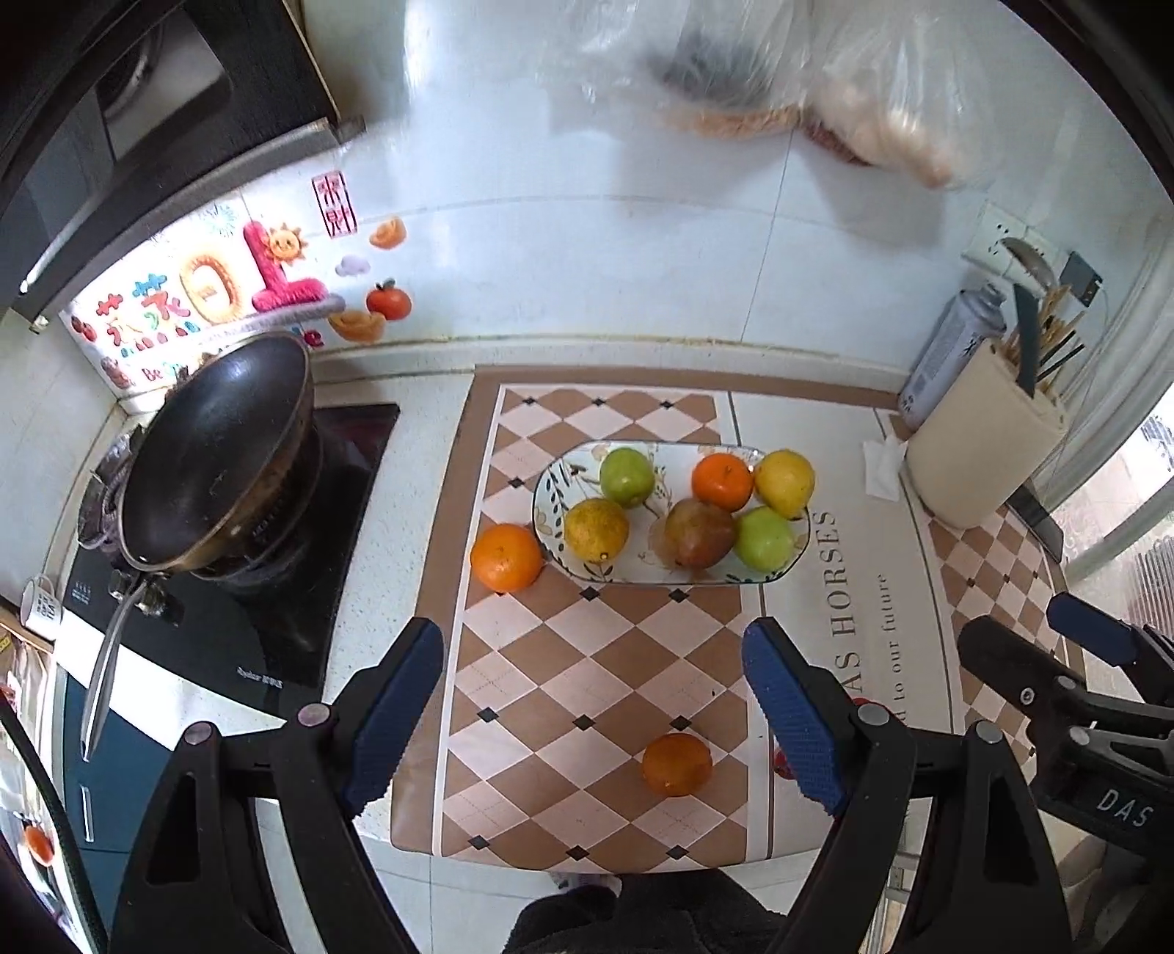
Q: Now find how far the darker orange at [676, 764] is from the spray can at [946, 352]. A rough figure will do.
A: 22 inches.
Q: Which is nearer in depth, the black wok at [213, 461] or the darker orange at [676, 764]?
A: The darker orange.
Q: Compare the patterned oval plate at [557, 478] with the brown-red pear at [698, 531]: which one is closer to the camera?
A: The brown-red pear.
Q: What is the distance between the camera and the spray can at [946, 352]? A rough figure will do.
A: 16 inches.
